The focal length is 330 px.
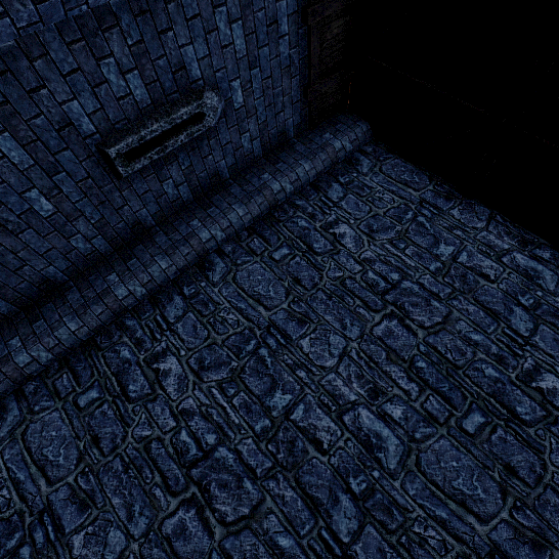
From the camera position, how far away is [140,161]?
4.46 metres

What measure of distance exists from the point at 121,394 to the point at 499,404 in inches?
192

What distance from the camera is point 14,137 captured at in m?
3.51

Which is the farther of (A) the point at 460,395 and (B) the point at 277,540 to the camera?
(A) the point at 460,395

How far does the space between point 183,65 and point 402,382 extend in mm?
4845

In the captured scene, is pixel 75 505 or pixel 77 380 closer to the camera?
pixel 75 505

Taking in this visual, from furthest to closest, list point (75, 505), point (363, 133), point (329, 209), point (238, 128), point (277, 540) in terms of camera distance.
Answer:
point (363, 133), point (329, 209), point (238, 128), point (75, 505), point (277, 540)

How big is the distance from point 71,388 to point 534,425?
19.6 feet

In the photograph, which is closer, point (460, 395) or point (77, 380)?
point (460, 395)

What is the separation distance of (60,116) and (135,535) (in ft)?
15.3

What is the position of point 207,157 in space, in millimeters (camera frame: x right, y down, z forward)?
(-1124, -1913, 5248)

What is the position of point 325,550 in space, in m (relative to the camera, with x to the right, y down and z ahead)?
(0.49, 2.89, 3.38)

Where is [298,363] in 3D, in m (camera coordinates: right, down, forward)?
(0.26, 1.16, 4.42)

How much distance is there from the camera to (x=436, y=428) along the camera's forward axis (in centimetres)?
387

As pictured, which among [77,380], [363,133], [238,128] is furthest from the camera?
[363,133]

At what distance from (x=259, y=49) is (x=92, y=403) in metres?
5.35

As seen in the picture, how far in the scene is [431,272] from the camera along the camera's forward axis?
4.95m

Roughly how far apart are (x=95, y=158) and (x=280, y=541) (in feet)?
16.2

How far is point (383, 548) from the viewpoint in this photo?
131 inches

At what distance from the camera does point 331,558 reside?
3.34 meters

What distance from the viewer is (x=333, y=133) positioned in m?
6.25

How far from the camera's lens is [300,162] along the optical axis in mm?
5953

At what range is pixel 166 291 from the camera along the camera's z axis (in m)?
5.19
